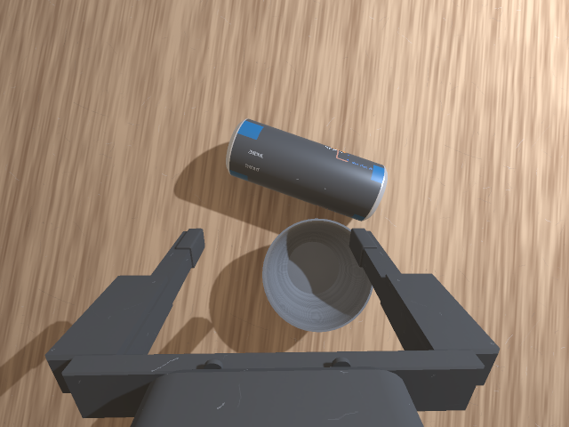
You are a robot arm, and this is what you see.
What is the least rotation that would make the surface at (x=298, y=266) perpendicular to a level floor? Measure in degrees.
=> 90 degrees
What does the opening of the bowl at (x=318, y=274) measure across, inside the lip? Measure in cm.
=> 8.8 cm
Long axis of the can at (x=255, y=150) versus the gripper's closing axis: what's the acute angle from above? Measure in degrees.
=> 20 degrees
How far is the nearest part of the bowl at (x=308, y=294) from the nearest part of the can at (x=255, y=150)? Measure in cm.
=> 1.2 cm
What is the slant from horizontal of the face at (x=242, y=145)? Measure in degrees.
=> 9 degrees
